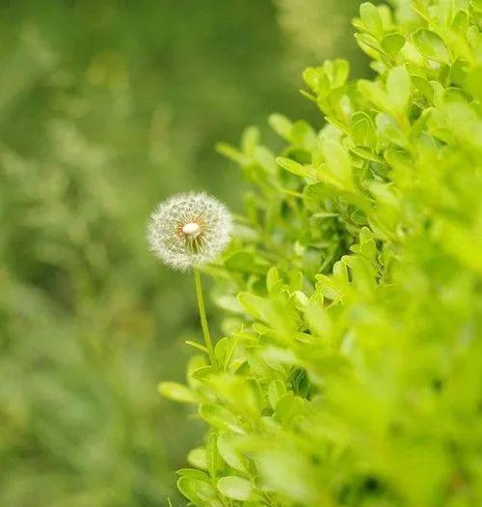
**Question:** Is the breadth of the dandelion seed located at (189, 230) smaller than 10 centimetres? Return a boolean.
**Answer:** true

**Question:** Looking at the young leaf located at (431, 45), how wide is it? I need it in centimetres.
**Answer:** 1.2 centimetres

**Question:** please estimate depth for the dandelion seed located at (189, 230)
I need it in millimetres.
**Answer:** 697 millimetres

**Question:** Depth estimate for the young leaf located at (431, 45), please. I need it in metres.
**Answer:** 0.630 metres

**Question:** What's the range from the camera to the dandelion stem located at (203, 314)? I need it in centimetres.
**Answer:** 61.5 centimetres

